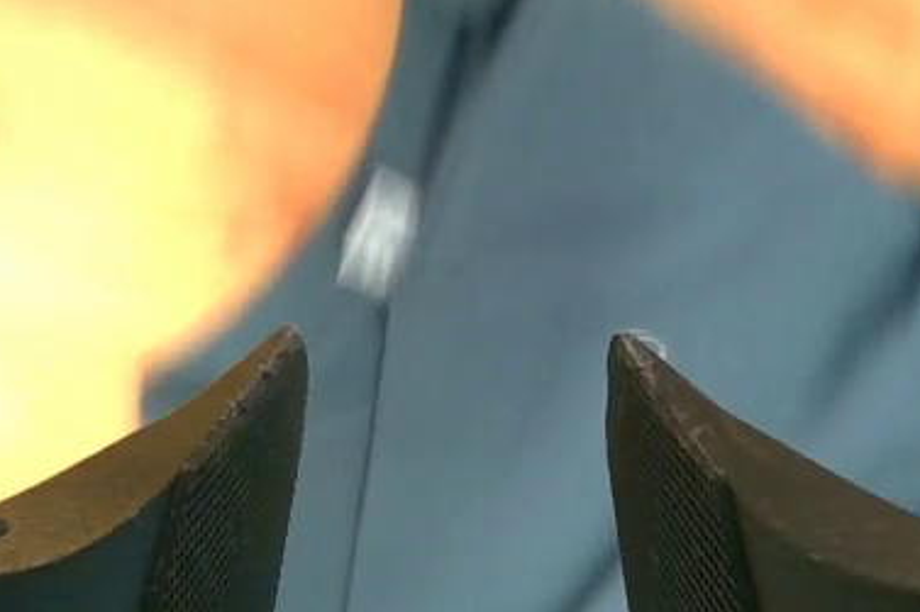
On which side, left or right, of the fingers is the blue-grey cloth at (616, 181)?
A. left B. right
B

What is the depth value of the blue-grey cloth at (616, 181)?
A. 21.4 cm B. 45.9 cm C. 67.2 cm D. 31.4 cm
D

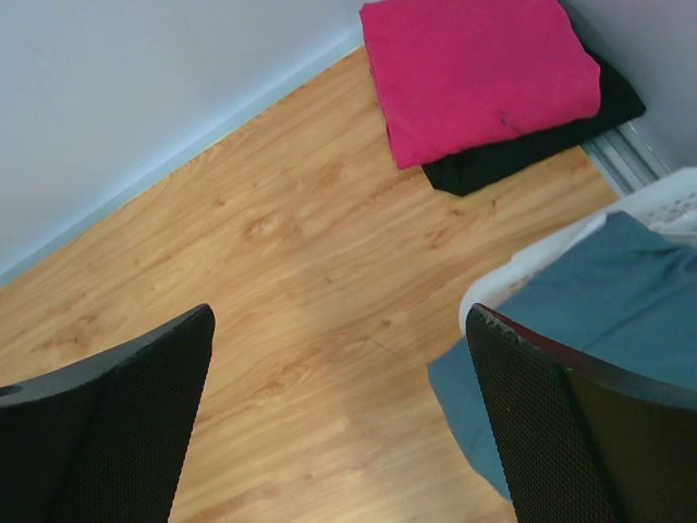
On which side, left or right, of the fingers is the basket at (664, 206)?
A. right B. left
A

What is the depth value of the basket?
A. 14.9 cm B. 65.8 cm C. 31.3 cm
C

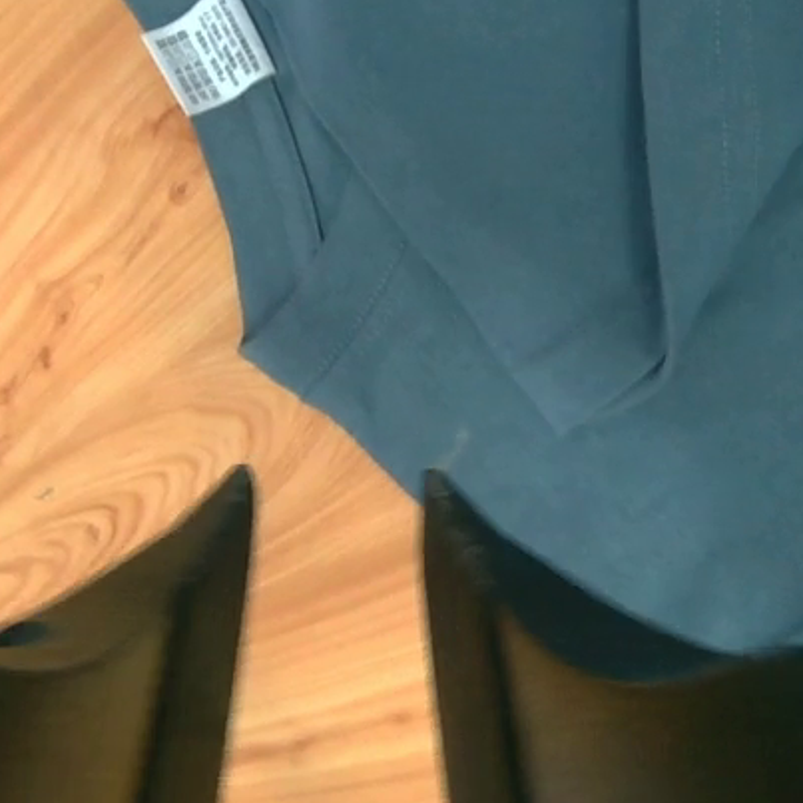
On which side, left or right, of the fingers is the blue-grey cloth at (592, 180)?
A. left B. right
B

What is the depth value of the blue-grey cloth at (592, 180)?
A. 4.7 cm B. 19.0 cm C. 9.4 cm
B

